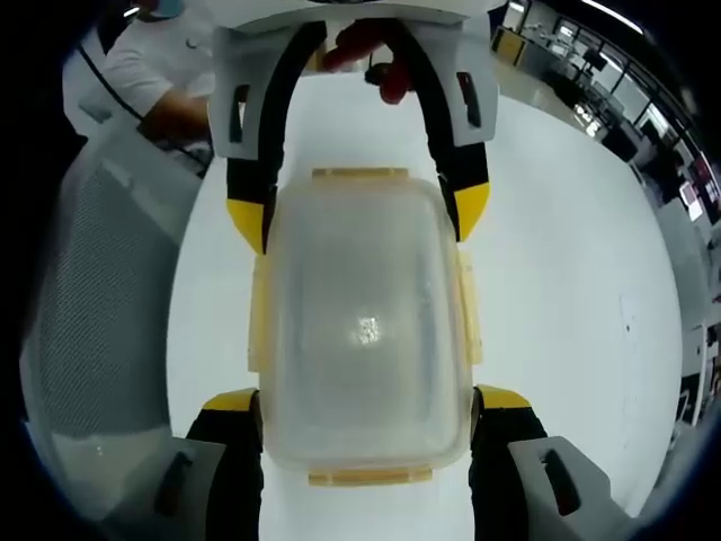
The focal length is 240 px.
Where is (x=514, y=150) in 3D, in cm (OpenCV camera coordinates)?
(22.3, -19.0, 26.5)

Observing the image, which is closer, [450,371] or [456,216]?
[456,216]

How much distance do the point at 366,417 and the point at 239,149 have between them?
0.16m

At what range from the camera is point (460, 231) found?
120 mm

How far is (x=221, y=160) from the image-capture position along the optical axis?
0.24 m

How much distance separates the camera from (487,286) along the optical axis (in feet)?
0.64

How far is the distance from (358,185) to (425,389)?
0.15 m

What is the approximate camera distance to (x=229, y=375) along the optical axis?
0.545 feet

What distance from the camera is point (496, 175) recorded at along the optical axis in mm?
242

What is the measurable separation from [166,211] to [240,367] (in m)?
0.20

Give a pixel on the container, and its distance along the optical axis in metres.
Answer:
[366, 316], 0.151 metres

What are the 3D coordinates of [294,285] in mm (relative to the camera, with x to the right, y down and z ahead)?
(-46, 5, 152)

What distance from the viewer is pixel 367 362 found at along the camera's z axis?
141mm

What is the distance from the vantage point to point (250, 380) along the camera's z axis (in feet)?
0.55

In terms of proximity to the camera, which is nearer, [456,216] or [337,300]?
[456,216]

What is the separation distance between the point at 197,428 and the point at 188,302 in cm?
16.6

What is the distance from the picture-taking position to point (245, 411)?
0.07 metres

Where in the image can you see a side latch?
(470,310)

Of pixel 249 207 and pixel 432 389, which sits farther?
pixel 432 389
